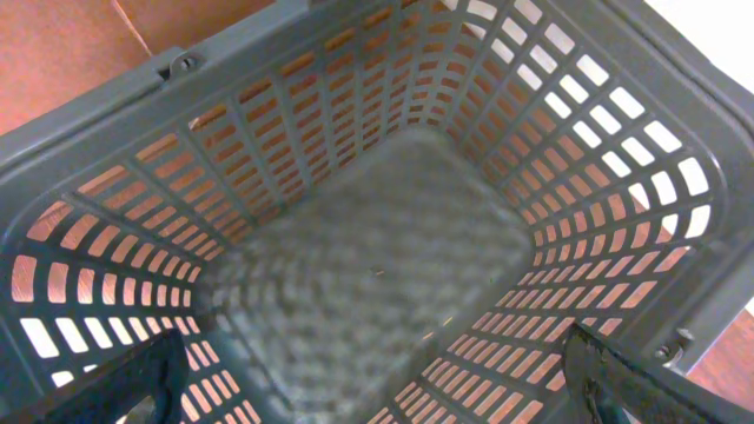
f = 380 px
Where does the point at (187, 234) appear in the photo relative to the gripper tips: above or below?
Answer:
Above.
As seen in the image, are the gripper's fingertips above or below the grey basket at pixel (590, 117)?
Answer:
Below.
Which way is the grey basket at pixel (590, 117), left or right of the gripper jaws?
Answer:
right
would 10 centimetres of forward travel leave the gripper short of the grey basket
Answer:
Yes.
